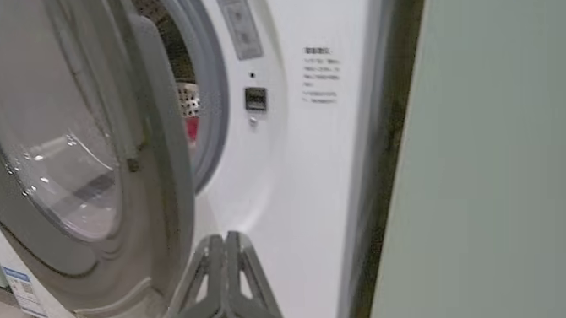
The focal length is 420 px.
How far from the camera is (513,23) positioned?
31.8cm

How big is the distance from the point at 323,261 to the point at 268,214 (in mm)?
78

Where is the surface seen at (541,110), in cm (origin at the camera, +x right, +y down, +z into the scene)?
(19.3, -3.5, 33.8)

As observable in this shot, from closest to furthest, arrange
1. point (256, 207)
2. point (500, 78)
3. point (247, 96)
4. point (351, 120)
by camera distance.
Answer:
point (500, 78)
point (351, 120)
point (247, 96)
point (256, 207)

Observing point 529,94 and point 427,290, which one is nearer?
point 529,94

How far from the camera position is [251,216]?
457 mm

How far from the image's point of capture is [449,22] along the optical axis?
32.7 cm

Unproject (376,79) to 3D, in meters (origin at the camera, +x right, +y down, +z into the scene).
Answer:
(0.078, -0.067, 0.370)

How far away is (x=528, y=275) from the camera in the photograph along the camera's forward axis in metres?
0.40

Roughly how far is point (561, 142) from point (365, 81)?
15.5cm

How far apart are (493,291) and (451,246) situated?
64mm

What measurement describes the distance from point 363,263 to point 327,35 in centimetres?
28.0

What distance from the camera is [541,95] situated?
33.4cm

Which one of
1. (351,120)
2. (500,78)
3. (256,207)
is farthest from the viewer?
(256,207)

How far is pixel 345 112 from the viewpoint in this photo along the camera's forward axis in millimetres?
370

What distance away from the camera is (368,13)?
1.092ft

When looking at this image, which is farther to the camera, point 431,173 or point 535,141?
point 431,173

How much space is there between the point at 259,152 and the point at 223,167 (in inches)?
2.02

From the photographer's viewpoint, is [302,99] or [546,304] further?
[546,304]

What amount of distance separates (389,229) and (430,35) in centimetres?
18.3

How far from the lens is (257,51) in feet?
1.26

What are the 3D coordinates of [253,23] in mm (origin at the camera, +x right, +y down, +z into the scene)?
(-27, -121, 373)

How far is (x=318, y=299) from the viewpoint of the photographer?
0.48 meters
